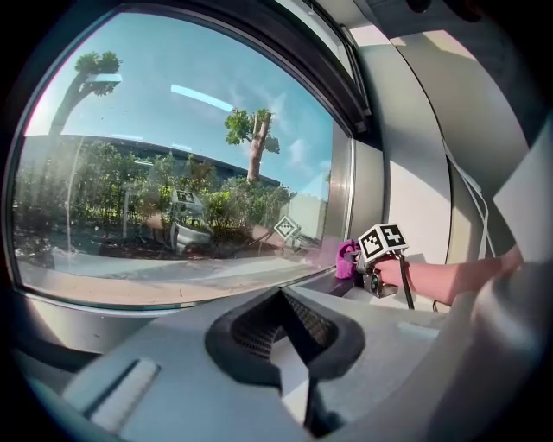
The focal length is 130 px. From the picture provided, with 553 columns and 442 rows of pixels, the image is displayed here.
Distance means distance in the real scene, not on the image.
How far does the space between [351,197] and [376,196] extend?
0.321 ft

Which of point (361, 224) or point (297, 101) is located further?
point (361, 224)

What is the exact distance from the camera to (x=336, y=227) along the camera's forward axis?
1.629 ft

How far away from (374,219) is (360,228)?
6.2cm

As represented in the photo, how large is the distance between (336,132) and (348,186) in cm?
23.0

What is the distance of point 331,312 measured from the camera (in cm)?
6.2

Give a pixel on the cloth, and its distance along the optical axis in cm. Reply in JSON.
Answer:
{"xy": [345, 269], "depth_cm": 35.4}

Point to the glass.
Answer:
[173, 172]

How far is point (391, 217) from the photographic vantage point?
0.401 meters

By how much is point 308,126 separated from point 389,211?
42.1cm

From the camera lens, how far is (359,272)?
0.284m

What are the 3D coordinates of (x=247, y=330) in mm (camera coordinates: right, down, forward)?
(-19, 63, 63)

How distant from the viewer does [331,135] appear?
0.438 m

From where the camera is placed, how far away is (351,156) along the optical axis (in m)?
0.488

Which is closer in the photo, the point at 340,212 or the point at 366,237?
the point at 366,237

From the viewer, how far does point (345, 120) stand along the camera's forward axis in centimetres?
40.6

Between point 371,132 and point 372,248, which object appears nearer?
point 372,248

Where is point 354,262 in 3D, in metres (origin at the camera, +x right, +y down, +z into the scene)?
(0.211, 0.111, 0.331)

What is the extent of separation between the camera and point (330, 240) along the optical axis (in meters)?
0.489
